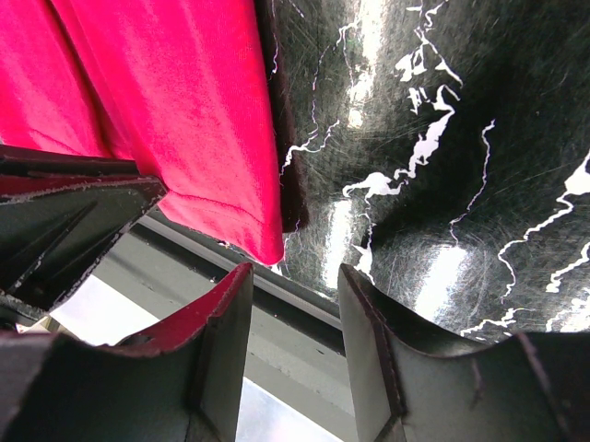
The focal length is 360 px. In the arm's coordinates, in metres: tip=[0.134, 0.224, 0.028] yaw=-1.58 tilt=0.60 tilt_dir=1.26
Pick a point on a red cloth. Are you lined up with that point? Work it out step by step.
Red cloth: pixel (157, 82)
Where the gripper would land if lowered straight down: (319, 243)
Gap right in the image ≈ -0.074 m
Gap up in the image ≈ 0.061 m
Image right, in the arm's axes = (cos(yaw), sin(yaw)) = (cos(-1.58), sin(-1.58)) = (-0.009, -1.000)
Image up, in the arm's axes = (-sin(yaw), cos(yaw)) = (1.000, -0.009)
Move = gap right × image right + gap up × image up = -0.074 × (-0.009, -1.000) + 0.061 × (1.000, -0.009) = (0.062, 0.073) m
New position = tip + move = (0.134, 0.224) + (0.062, 0.073) = (0.196, 0.297) m
Distance to move = √(0.062² + 0.073²) = 0.096 m
Lined up (within 0.02 m)? 0.096 ≥ 0.02, so no
